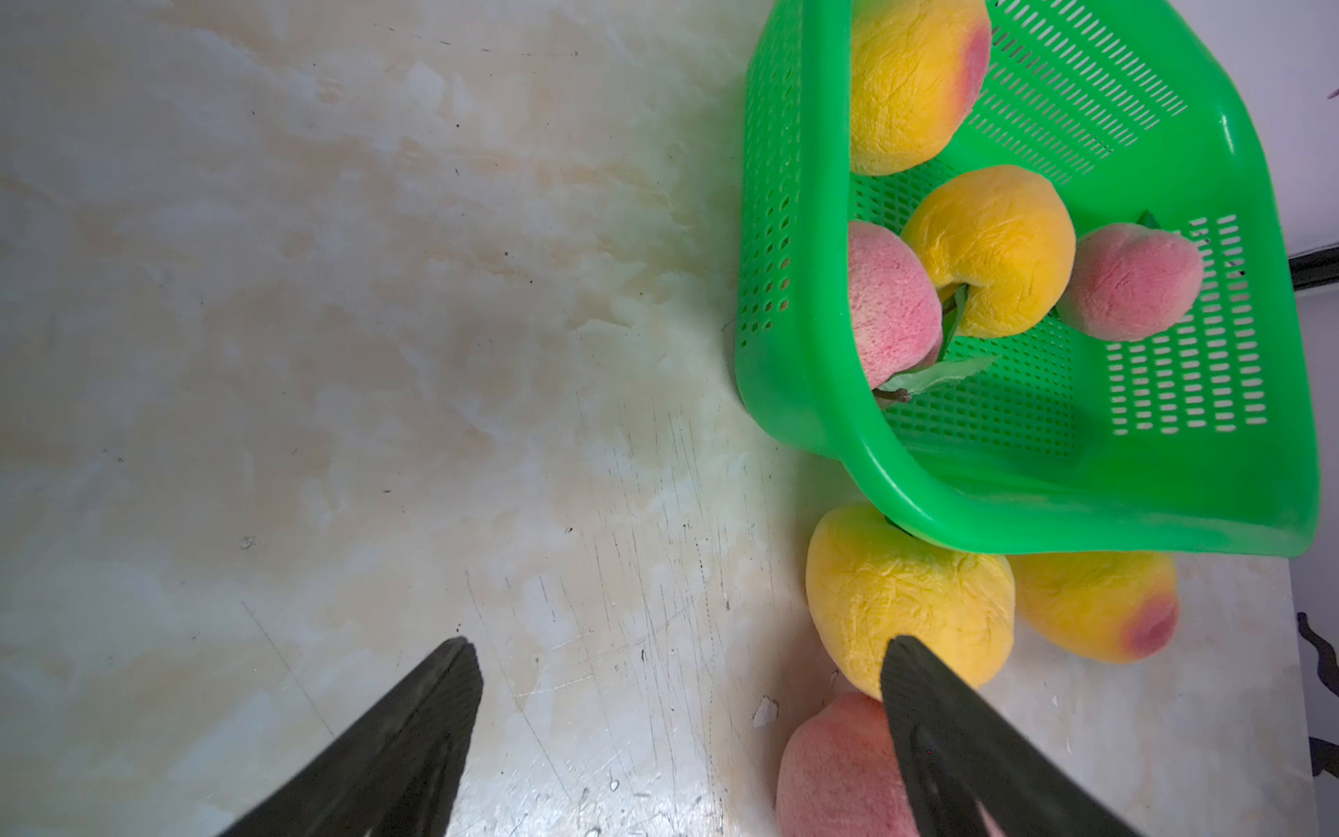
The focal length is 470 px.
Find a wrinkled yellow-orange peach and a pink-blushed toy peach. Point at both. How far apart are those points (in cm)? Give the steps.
Wrinkled yellow-orange peach: pixel (987, 234), depth: about 21.0 cm
Pink-blushed toy peach: pixel (1137, 280), depth: about 28.1 cm
Offset in the image plane: about 13.7 cm
Depth offset = 28.1 - 21.0 = 7.1 cm
Total distance = sqrt(offset in the image plane^2 + depth offset^2) = sqrt(13.7^2 + 7.1^2) = 15.4 cm
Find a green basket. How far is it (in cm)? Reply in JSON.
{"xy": [1099, 446], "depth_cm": 33.3}
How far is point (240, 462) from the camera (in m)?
0.136
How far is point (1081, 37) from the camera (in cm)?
25.0
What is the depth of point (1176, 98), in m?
0.285
